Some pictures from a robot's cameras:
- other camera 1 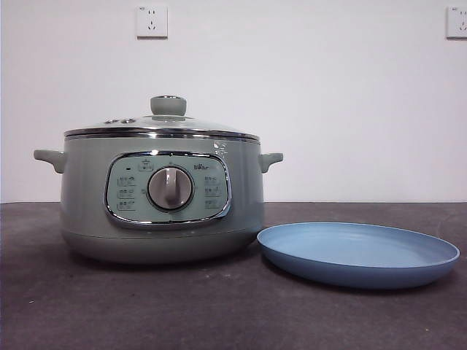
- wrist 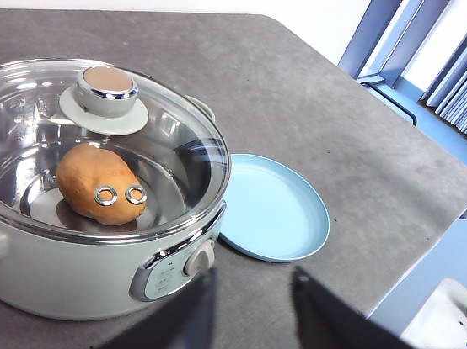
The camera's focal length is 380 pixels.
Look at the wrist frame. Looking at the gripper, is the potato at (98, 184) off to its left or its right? left
